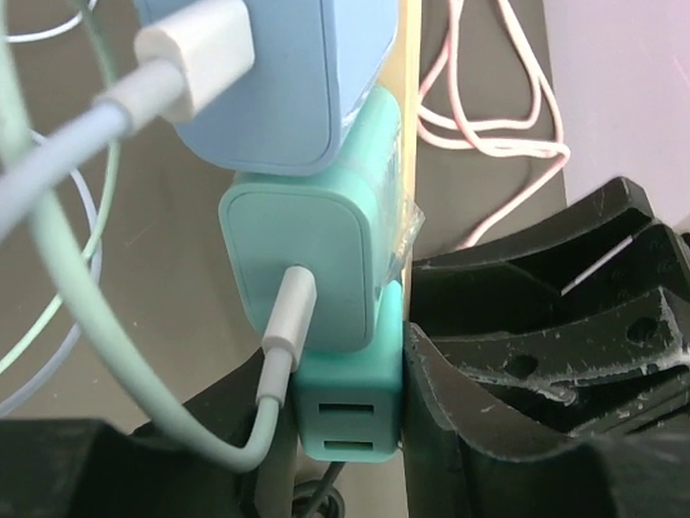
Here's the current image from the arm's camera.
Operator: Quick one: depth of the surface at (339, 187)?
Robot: about 9.1 cm
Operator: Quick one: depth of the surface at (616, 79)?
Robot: about 52.8 cm
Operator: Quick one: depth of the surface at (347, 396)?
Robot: about 11.5 cm
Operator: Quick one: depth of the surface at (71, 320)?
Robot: about 25.5 cm
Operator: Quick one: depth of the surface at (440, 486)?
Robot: about 8.1 cm
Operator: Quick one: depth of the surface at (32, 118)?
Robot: about 24.8 cm
